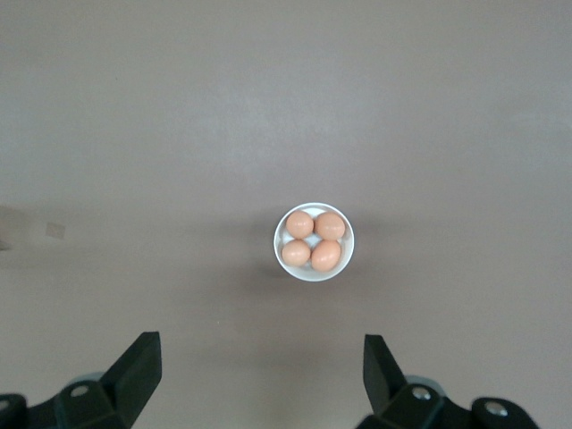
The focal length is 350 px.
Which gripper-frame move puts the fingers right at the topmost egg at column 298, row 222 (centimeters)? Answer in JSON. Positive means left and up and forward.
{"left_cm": -3.0, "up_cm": 0.9, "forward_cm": 34.7}
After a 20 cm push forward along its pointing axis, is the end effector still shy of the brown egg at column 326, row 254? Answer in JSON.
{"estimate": true}
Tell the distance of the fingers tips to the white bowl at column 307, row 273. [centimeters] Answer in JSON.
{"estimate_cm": 37.3}
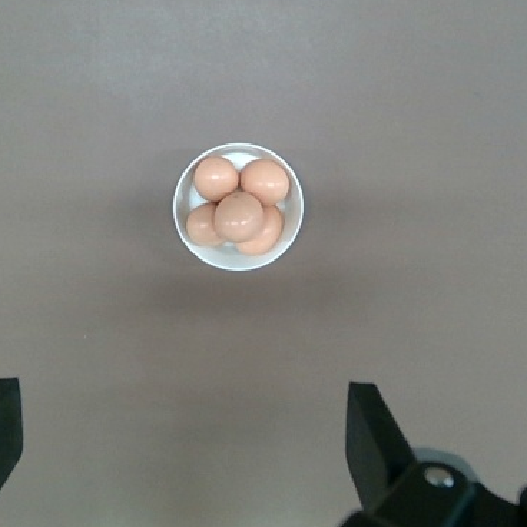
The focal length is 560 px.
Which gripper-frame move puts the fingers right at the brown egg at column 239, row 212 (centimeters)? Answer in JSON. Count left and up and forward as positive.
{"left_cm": -2.7, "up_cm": 0.3, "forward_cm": 33.4}
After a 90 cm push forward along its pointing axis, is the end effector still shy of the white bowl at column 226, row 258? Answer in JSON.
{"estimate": false}
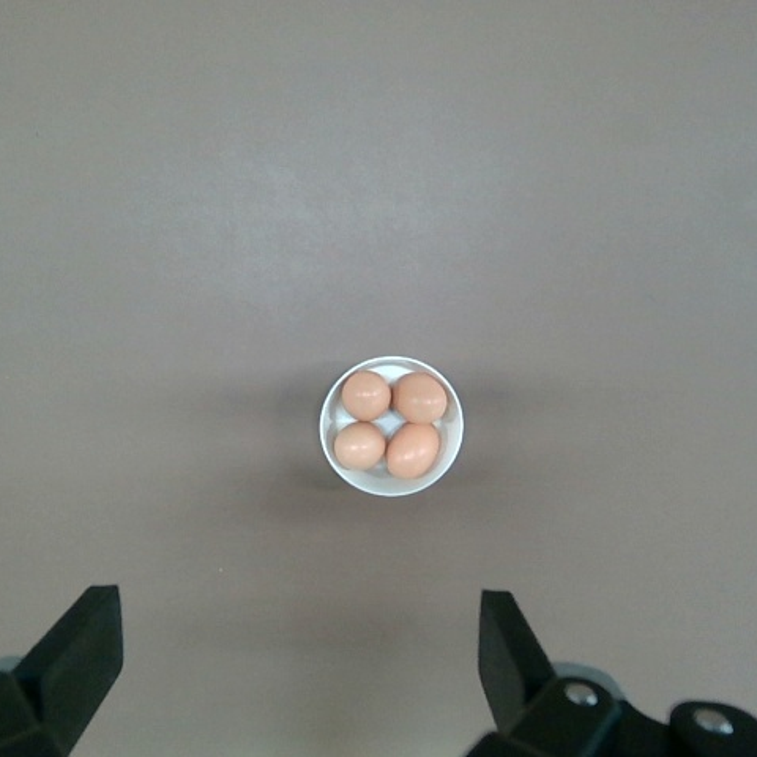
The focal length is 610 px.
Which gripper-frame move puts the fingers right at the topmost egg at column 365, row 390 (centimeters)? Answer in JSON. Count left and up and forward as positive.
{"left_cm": -2.9, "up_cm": 1.3, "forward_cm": 34.0}
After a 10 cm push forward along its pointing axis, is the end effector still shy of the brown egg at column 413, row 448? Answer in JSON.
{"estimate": true}
